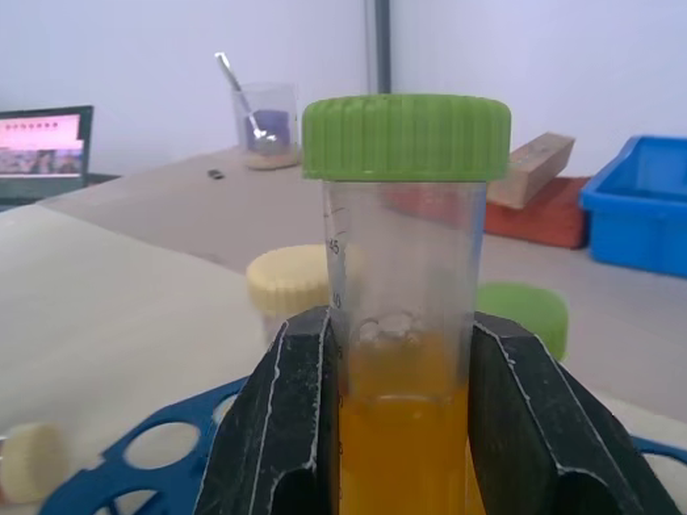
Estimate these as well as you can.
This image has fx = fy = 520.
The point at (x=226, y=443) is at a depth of 6.0 cm.
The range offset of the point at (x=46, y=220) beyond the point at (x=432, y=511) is 50.3 cm.
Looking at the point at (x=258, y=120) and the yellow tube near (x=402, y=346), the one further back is the point at (x=258, y=120).
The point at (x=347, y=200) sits 7.6 cm from the camera.
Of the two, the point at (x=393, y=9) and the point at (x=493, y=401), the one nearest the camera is the point at (x=493, y=401).
